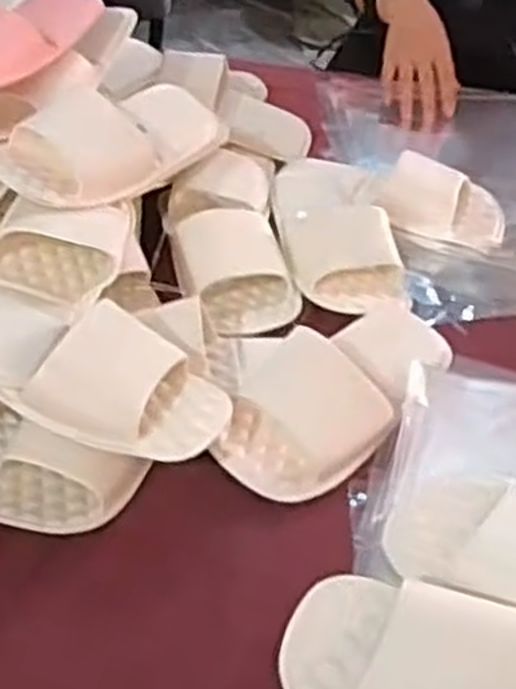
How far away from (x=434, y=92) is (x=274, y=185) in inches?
12.07

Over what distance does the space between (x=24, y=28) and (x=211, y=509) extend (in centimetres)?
43.8

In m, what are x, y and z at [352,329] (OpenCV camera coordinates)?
(0.079, -0.015, 0.770)

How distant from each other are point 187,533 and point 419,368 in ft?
0.77

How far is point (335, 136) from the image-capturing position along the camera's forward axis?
3.576 ft

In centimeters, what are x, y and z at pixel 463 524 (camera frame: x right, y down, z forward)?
(13.2, 11.3, 61.3)

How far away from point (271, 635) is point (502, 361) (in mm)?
315

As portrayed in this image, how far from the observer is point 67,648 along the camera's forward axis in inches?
22.91

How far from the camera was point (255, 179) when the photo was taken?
0.93 metres

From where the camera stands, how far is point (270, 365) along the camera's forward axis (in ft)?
2.33

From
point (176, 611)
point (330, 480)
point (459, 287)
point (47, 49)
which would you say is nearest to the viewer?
point (176, 611)

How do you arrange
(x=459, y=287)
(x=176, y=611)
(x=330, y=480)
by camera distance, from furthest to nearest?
(x=459, y=287) → (x=330, y=480) → (x=176, y=611)

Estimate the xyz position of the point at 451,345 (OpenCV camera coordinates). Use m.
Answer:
(0.164, -0.002, 0.790)

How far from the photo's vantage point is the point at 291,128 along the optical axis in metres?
1.05

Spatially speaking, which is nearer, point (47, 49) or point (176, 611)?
point (176, 611)

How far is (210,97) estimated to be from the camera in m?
1.00

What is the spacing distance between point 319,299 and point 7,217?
0.28m

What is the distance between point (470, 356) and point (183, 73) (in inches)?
18.24

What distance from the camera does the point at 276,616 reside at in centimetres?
60.1

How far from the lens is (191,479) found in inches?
25.91

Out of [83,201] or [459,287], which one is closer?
[83,201]

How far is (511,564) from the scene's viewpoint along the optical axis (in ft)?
1.91
